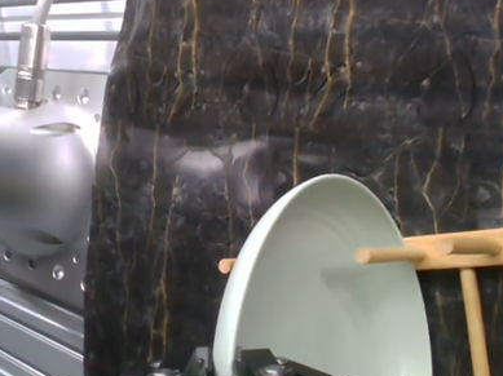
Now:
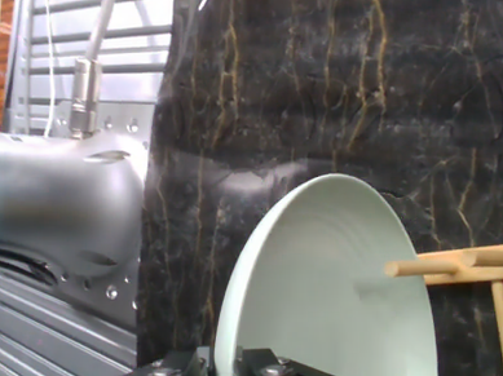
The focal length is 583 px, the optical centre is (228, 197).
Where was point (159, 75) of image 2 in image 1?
[113, 44]
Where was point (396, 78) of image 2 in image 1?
[363, 53]
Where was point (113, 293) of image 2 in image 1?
[59, 274]
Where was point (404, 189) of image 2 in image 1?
[367, 168]
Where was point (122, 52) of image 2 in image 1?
[72, 18]
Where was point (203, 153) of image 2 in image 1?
[159, 128]
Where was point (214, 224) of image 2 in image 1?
[168, 202]
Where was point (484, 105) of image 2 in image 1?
[452, 83]
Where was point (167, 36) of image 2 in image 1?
[121, 2]
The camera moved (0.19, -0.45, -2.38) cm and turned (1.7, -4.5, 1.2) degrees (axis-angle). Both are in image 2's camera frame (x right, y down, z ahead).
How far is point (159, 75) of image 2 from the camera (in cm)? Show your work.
Same point in image 1: (113, 44)
Lens distortion: small
With the camera's turn undone = (113, 44) rotated by (-1.7, 4.5, -1.2) degrees = (158, 66)
Shift in y = 66 − 75 = -9 px, too small to triangulate
Depth by eye ≈ 61.3 cm
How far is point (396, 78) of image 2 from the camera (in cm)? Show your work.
Same point in image 1: (363, 53)
Lens distortion: small
With the camera's turn undone = (363, 53) rotated by (-1.7, 4.5, -1.2) degrees = (408, 65)
Shift in y = 65 − 78 = -13 px
Pixels from centre = 65 − 197 = -132 px
Depth = (focal length × move down − pixels from centre × move ahead) / shift = (583 × (-0.45) − (-132) × (-2.38)) / (-13) = (-262.35 − 314.16) / (-13) = -576.51 / (-13) = 44.3 cm
